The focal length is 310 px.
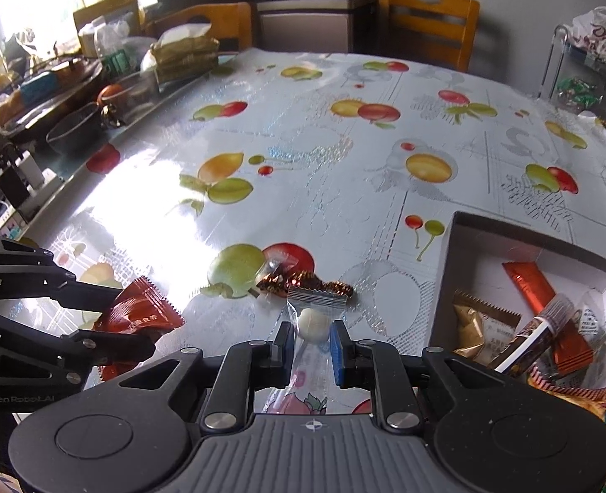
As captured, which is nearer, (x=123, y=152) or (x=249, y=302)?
(x=249, y=302)

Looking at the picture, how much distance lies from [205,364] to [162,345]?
16.8cm

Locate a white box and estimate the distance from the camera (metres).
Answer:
(494, 240), 0.230 metres

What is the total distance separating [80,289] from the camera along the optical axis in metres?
0.164

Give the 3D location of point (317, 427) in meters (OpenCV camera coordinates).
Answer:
(0.003, 0.035, 0.053)

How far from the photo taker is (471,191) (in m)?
0.296

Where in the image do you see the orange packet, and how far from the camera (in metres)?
[139,313], 0.176 metres

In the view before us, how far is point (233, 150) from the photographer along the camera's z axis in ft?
1.249

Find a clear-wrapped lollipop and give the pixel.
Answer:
(313,323)

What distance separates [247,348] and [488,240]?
0.228 meters

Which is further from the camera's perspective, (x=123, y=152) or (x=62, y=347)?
(x=123, y=152)

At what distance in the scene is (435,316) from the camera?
0.579 feet

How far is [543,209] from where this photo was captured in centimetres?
27.2

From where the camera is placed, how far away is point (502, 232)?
0.734 feet

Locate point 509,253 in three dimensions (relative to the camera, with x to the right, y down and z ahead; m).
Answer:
(0.181, 0.005, 0.228)

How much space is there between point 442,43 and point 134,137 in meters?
1.244

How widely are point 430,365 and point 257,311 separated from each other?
17.5cm

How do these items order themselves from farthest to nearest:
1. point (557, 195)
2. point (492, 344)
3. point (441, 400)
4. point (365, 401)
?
1. point (557, 195)
2. point (365, 401)
3. point (492, 344)
4. point (441, 400)

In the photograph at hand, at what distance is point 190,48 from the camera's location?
53.7 cm

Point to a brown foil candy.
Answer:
(307, 282)

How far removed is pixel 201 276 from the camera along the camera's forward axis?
26.4 centimetres
